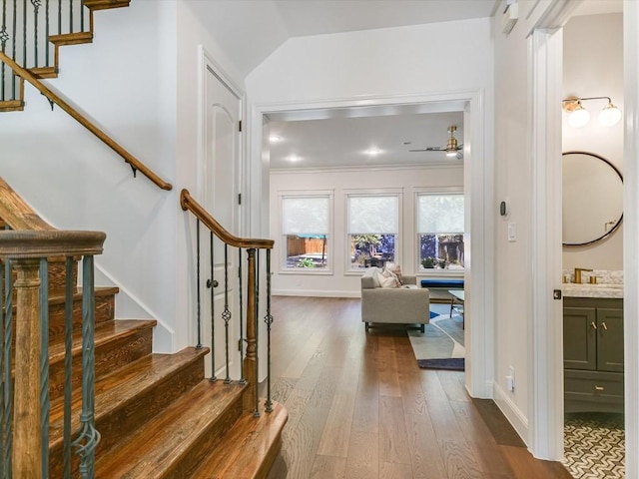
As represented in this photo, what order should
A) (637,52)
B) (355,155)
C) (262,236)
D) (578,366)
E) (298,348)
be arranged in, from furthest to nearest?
(355,155)
(298,348)
(262,236)
(578,366)
(637,52)

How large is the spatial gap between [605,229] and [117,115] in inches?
137

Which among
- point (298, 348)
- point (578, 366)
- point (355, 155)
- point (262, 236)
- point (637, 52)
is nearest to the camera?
point (637, 52)

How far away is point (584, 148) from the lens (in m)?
2.64

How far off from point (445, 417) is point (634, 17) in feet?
7.47

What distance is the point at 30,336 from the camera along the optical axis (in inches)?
31.7

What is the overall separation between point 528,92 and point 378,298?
3073 mm

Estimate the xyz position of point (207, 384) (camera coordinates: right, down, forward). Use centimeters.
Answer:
(-67, 86, 206)

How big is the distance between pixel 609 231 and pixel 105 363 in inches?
133

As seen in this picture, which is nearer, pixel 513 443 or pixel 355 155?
pixel 513 443

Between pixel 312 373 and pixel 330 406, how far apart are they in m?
0.66

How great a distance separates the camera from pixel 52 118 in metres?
2.21

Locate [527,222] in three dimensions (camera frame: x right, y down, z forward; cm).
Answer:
(120, -10, 199)

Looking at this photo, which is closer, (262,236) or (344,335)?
(262,236)

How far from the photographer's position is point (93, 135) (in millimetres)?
2154

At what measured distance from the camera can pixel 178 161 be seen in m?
2.10

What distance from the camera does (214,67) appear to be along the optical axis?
2459 millimetres

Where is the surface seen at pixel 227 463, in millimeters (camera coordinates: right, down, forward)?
(-418, 1014, 1569)

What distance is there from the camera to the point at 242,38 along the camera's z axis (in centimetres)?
260

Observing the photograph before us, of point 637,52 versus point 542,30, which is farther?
point 542,30

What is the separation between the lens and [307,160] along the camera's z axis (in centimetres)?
695

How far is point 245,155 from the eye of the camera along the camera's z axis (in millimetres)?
2926

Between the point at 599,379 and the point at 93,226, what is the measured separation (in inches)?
131
